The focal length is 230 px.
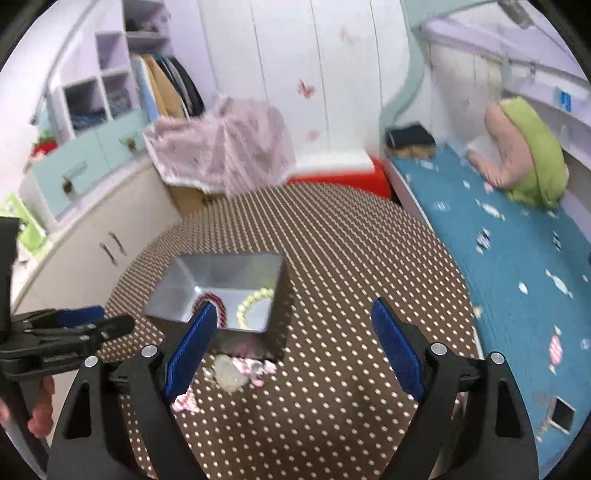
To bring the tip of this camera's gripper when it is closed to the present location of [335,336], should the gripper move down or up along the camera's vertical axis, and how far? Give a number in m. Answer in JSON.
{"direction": "down", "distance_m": 0.059}

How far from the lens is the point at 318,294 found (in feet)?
0.891

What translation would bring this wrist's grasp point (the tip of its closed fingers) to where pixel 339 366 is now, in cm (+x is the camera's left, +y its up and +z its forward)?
(-4.5, -8.1, 6.7)

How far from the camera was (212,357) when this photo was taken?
0.223m

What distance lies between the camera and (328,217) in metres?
0.390

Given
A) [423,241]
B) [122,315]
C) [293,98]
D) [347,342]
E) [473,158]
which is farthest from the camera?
[293,98]

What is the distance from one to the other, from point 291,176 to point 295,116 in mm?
476

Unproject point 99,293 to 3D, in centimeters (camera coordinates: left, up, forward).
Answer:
(75.3, -18.8, 64.4)

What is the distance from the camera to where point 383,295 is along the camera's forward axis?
0.819 feet

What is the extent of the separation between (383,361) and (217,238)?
32.8 cm

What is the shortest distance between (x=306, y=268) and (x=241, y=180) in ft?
2.512

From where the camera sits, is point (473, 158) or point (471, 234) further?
point (473, 158)

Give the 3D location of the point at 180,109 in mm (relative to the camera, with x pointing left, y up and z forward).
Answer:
(676, 829, 1093)

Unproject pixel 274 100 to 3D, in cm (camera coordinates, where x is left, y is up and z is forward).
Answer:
(11.8, 102.7, 137.7)

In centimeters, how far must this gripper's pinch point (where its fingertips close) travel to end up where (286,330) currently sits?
11.4

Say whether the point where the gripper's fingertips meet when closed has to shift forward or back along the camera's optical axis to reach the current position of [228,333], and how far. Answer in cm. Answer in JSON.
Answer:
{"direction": "forward", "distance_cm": 4.9}

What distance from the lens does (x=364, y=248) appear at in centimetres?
31.5

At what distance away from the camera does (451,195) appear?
0.881 metres

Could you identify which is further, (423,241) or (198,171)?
(198,171)

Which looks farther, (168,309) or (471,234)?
(471,234)

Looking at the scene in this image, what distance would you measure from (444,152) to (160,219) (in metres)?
1.870

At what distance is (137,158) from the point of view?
3.086 feet

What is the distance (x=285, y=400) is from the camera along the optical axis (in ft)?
0.587

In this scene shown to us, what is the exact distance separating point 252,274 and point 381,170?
138.1cm

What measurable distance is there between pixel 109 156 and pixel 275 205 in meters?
0.945

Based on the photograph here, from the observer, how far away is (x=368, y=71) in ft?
3.775

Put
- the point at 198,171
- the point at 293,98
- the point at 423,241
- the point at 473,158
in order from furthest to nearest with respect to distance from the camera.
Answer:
1. the point at 293,98
2. the point at 473,158
3. the point at 198,171
4. the point at 423,241
